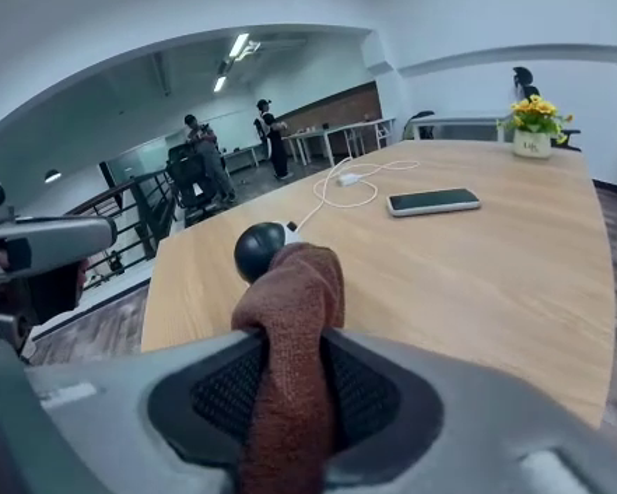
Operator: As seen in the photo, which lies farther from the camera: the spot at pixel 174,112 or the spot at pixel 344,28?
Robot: The spot at pixel 174,112.
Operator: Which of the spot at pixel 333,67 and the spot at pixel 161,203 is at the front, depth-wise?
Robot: The spot at pixel 161,203.
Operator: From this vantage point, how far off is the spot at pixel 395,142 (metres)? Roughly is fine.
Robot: 3.1 m.
